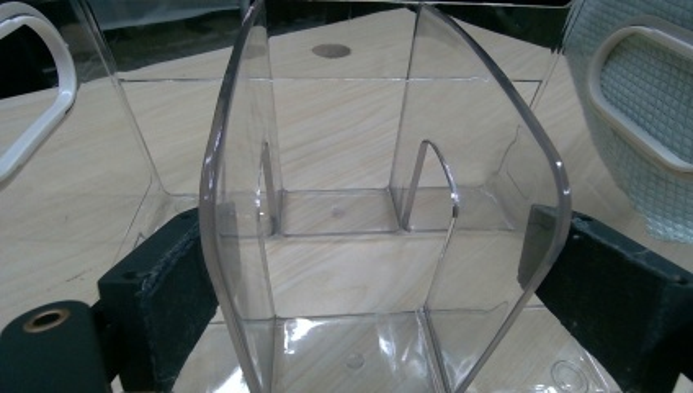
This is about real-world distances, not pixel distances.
| measured distance the point at x=430, y=302 to the point at x=146, y=180 | 21.4 centimetres. |
| estimated depth of the point at x=146, y=180 | 25.8 centimetres. |
| depth gap the point at x=376, y=241 vs the point at x=430, y=302 | 3.5 centimetres. |
| the point at x=308, y=212 distance from viewpoint | 24.2 centimetres. |
| the point at x=138, y=357 depth (from camera) | 5.8 centimetres. |
| the point at x=368, y=198 range from camera | 25.4 centimetres. |
| 3D dist the point at x=308, y=212 to the point at x=376, y=241 | 5.1 centimetres. |
